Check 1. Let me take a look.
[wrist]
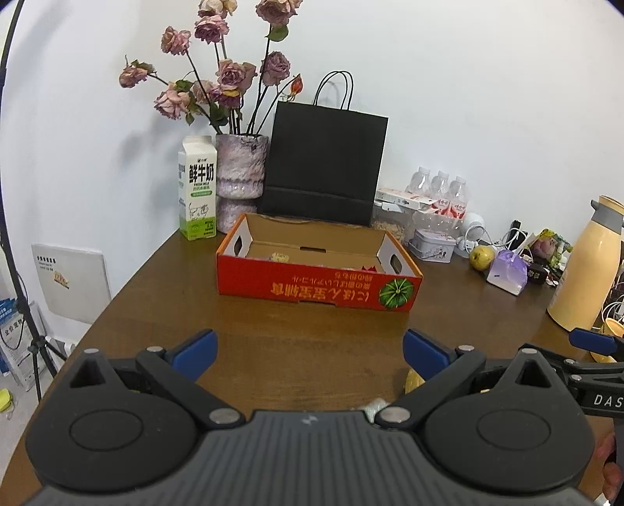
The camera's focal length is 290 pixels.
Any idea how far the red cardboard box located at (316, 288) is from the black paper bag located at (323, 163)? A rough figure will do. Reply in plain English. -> Looks like 32cm.
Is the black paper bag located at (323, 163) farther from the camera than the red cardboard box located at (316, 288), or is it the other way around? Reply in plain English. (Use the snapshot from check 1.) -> The black paper bag is deeper.
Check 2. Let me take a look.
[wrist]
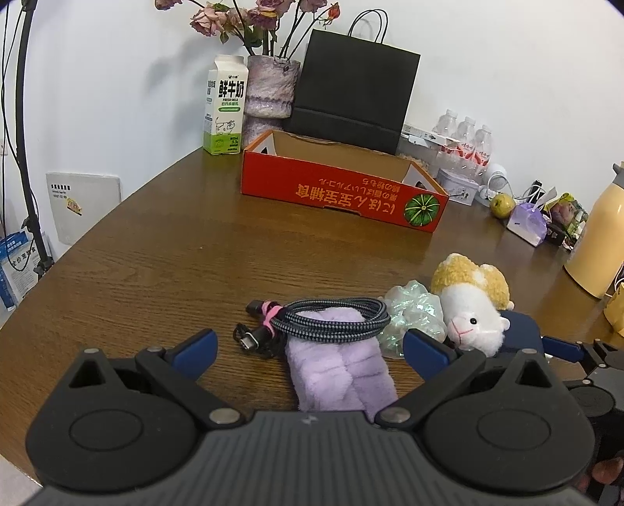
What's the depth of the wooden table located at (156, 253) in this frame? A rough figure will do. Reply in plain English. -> Roughly 28cm.
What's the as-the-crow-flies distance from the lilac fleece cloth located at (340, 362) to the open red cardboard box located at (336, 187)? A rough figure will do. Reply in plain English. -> roughly 31cm
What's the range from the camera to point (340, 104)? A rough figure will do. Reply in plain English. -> That's 59cm.
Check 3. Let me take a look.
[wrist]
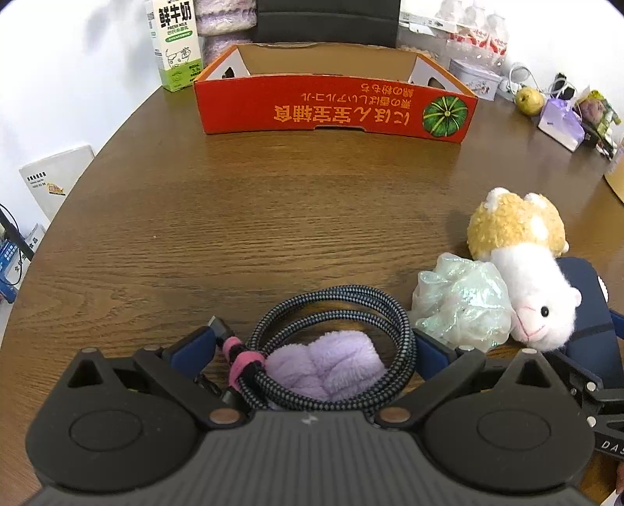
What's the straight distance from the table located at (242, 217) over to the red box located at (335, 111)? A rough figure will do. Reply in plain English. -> approx 17cm
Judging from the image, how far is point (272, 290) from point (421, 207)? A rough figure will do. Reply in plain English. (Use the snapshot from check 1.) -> They're about 41cm apart.
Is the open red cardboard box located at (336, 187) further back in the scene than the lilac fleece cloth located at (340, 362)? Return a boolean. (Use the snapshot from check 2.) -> True
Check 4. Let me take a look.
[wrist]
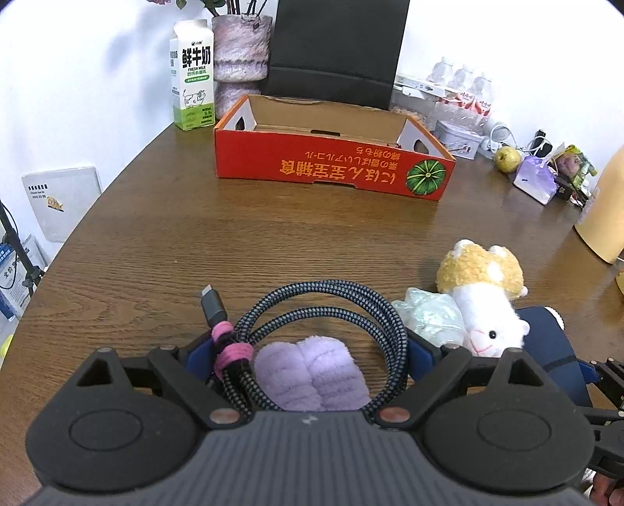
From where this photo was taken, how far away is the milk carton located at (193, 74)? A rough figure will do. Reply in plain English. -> I'd estimate 44cm.
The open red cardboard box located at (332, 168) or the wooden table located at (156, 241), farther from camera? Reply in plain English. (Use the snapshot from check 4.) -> Looks like the open red cardboard box.
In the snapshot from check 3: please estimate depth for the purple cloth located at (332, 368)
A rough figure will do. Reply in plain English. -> Roughly 12cm from the viewpoint.
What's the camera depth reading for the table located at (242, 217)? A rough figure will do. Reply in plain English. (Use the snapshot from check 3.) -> It's about 23cm away.
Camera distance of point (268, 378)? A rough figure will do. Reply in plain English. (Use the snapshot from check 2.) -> Close to 19cm.
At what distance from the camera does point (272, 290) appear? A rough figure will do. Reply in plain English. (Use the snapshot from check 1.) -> Around 45cm.
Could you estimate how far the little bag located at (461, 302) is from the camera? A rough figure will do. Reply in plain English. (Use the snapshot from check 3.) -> The camera is 13cm from the little bag located at (461, 302).
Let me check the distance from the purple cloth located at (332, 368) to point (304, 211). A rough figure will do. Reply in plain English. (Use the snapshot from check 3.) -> Just about 15cm.
